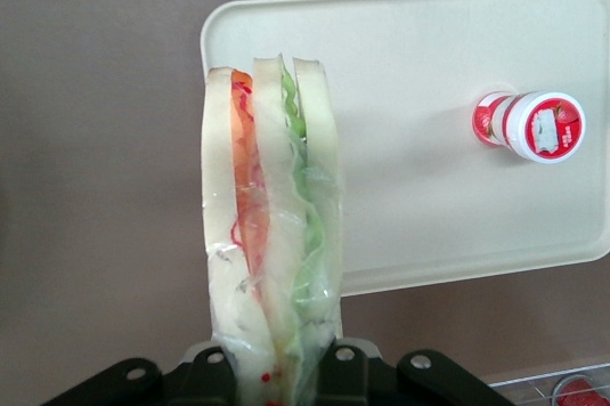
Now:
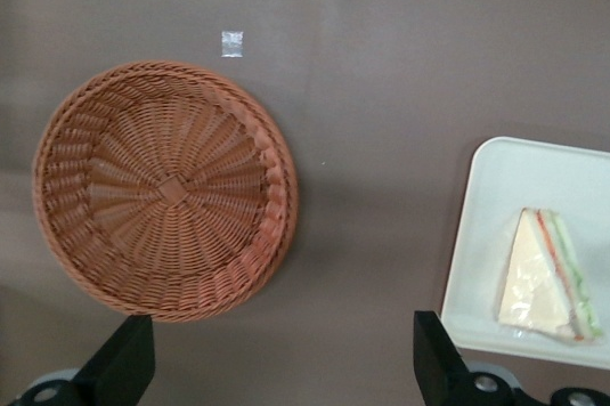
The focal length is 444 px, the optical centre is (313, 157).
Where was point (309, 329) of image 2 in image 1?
[59, 341]
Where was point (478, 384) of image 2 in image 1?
on the gripper
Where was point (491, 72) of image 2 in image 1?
out of view
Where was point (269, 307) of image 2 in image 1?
out of view
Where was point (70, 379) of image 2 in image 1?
on the gripper
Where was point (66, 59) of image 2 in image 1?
out of view
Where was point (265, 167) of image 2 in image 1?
out of view
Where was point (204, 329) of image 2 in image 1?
out of view
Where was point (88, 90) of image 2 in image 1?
out of view
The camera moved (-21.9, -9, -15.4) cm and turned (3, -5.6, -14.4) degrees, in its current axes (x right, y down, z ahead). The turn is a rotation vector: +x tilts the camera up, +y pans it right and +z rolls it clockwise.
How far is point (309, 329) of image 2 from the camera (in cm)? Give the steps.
Same point in image 1: (59, 341)
Lens distortion: small
Corrected for the turn = (59, 341) rotated by (-3, 5.6, 14.4) degrees = (71, 296)
Disparity in x = 71 - 309 = -238 px
Pixels from centre = 71 - 313 = -242 px
Depth = (focal length * move right - pixels from centre * move ahead) / disparity = (444 * (-21.9) - (-242) * (-15.4)) / (-238) = (-9723.6 - 3726.8) / (-238) = -13450.4 / (-238) = 56.5 cm
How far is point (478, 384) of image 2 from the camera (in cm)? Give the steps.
Same point in image 1: it moves with the camera, so can't triangulate
Depth by eye: about 10.3 cm
